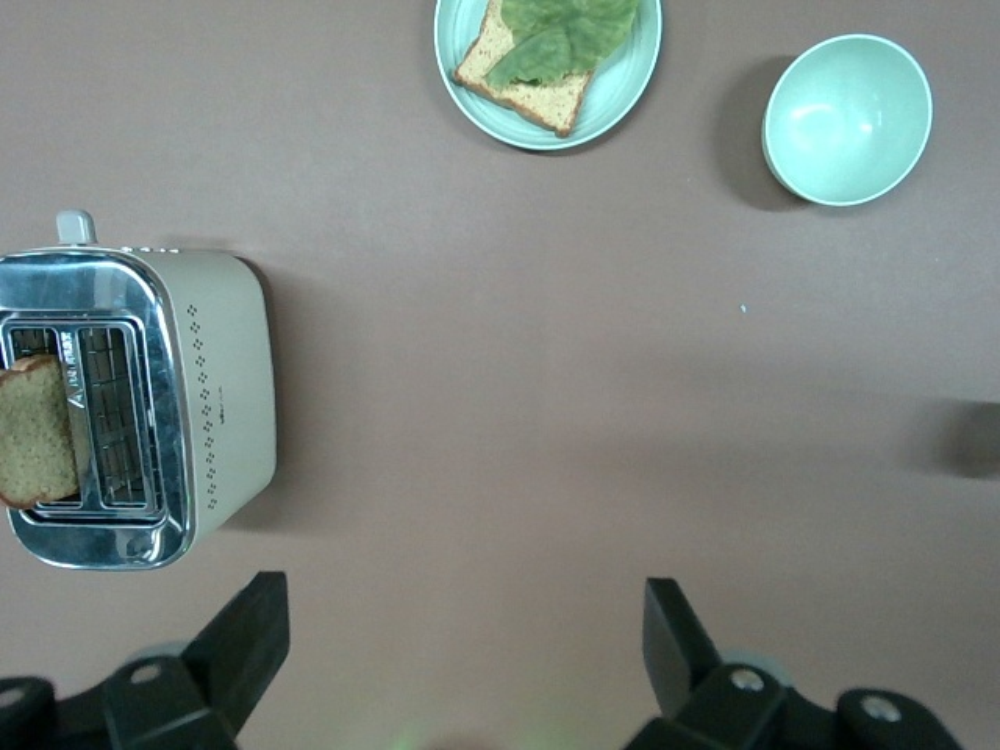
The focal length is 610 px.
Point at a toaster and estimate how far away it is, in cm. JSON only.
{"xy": [153, 328], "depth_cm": 43.7}
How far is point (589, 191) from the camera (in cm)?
57.1
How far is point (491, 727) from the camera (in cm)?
68.3
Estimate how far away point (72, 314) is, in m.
0.438
